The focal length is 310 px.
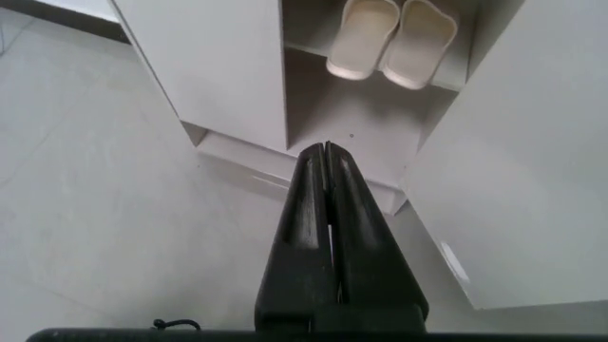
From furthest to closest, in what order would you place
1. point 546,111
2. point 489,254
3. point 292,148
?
point 292,148, point 489,254, point 546,111

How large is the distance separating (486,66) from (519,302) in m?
0.348

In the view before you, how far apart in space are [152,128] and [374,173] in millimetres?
664

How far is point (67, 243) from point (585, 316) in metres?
1.265

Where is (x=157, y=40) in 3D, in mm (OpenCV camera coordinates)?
(-244, -218, 526)

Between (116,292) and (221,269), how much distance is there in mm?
257

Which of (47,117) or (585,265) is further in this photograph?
(47,117)

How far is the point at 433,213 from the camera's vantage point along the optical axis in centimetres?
58.5

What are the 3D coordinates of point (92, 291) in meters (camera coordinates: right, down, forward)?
(-0.505, 0.297, 0.749)

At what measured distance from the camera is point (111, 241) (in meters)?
0.795

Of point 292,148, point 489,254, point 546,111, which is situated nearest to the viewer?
point 546,111

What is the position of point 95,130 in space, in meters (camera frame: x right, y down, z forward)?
(-0.616, -0.115, 0.928)

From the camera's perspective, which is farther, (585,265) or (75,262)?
(75,262)

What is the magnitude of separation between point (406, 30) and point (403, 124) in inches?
10.42

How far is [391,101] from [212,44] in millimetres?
462

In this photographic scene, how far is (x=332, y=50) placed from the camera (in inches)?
19.77

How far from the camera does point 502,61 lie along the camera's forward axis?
346 millimetres

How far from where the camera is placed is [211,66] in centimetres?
53.7

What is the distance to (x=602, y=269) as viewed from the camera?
32.3cm

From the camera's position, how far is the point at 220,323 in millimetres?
713

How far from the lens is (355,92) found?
2.561 feet

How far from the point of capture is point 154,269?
767 mm

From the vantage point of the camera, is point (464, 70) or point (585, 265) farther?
point (464, 70)
